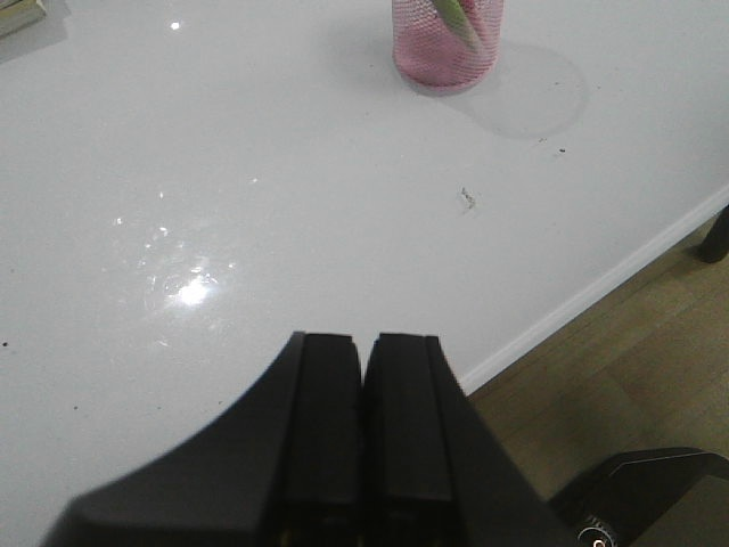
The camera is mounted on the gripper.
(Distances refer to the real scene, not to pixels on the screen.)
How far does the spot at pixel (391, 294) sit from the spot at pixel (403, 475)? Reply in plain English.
Taking depth into account, the spot at pixel (403, 475) and the spot at pixel (391, 294) are 27.7 cm apart.
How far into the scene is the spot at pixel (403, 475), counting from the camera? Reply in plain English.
From the viewpoint of this photo, the spot at pixel (403, 475) is 7.4 cm away.
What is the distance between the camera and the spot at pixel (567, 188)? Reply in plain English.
The estimated depth of the spot at pixel (567, 188) from the camera is 37.4 cm.
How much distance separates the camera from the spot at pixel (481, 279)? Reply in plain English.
From the look of it, the spot at pixel (481, 279) is 35.0 cm from the camera.
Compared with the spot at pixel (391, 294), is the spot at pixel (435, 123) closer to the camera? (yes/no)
no
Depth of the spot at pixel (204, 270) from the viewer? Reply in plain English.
The z-distance from the camera to the spot at pixel (204, 270) is 37.2 cm.
